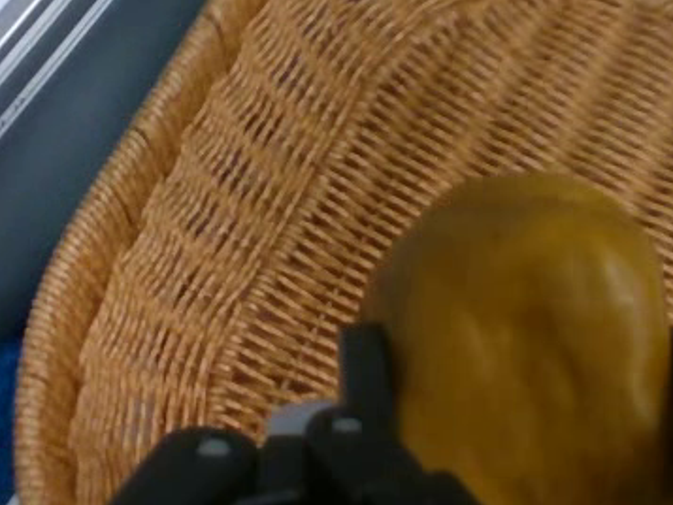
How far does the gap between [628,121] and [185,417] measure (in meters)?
0.20

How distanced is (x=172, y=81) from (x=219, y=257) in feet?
0.21

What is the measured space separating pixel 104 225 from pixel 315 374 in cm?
8.8

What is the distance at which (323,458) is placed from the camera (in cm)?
12.9

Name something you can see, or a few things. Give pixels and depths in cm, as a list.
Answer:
- empty basket (295, 159): 42.1 cm
- potato (530, 338): 16.3 cm

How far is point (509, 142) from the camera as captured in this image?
42.5cm

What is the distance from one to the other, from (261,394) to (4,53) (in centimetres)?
18.4

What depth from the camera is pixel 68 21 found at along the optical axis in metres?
0.49

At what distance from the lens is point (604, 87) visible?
43.2 centimetres

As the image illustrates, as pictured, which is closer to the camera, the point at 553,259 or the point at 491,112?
the point at 553,259

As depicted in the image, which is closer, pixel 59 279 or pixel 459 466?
pixel 459 466

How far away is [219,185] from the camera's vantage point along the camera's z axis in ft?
1.36

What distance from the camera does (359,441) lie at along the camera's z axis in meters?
0.13

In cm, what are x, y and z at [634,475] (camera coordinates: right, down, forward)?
(4.1, 3.1, 16.0)

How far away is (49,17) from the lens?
18.67 inches

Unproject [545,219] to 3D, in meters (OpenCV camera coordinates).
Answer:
(0.031, -0.005, 0.168)

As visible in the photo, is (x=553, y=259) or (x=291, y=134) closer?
(x=553, y=259)

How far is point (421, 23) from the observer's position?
439mm
